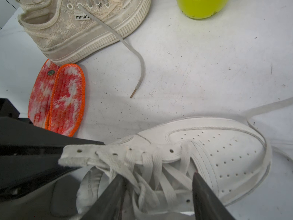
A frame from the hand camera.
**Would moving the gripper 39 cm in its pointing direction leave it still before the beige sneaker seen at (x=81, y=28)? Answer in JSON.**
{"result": false}

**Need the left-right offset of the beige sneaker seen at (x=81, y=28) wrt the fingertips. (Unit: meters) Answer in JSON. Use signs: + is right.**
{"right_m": -0.146}

